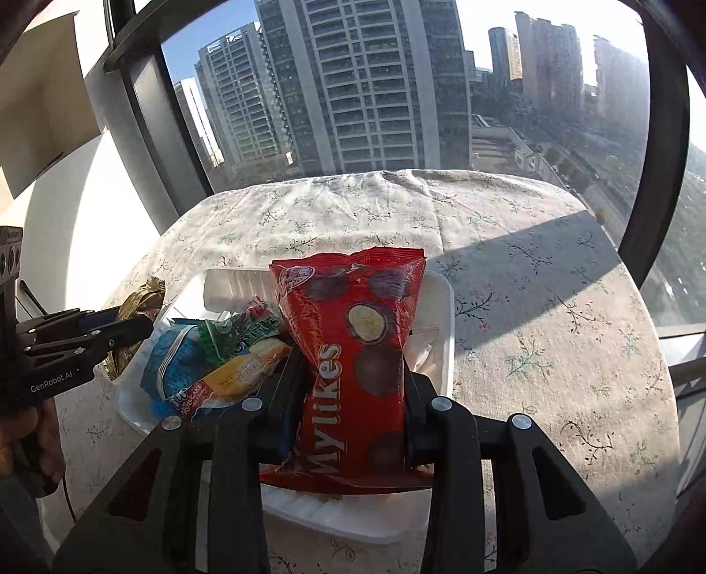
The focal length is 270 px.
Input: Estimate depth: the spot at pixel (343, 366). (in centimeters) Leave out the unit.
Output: 8.8
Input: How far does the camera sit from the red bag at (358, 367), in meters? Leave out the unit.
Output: 0.087
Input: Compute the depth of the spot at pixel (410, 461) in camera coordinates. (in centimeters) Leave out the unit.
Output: 6.5
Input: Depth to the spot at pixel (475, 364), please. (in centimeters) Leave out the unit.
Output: 18.0
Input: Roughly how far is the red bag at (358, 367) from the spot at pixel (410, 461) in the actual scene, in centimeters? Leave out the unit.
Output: 3.6
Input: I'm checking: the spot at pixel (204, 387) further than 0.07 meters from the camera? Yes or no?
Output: yes
